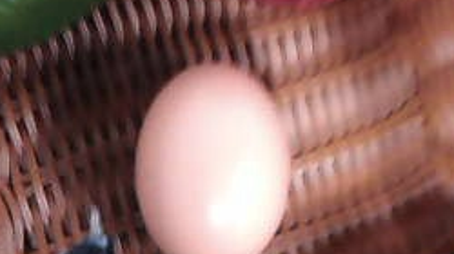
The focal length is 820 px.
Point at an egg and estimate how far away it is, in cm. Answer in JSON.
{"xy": [213, 158], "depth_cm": 22.3}
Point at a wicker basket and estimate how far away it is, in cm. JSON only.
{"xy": [447, 104], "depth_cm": 26.1}
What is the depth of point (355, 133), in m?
0.269
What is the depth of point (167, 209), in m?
0.224
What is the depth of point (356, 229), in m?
0.265
